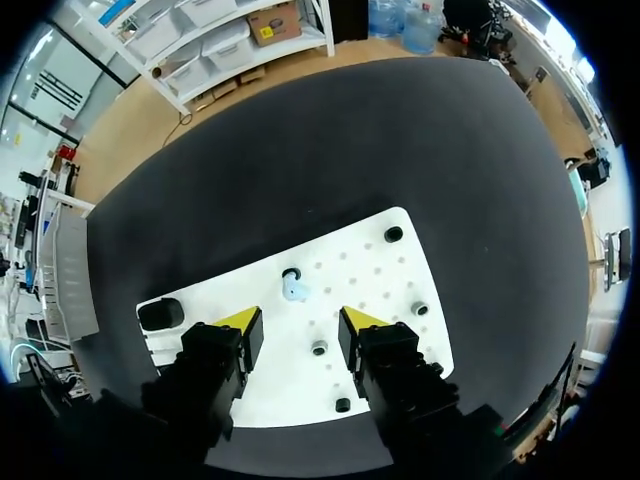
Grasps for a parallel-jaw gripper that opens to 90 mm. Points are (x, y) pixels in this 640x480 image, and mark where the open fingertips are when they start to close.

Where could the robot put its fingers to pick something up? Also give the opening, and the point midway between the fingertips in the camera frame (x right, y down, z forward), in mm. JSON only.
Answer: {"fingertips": [[278, 297], [315, 267]], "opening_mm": 35, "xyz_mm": [-8, 35, 148]}

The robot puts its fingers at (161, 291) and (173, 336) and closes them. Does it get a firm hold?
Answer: Yes

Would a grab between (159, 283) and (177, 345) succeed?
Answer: Yes

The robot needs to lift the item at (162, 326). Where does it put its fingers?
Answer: [[160, 290], [175, 338]]

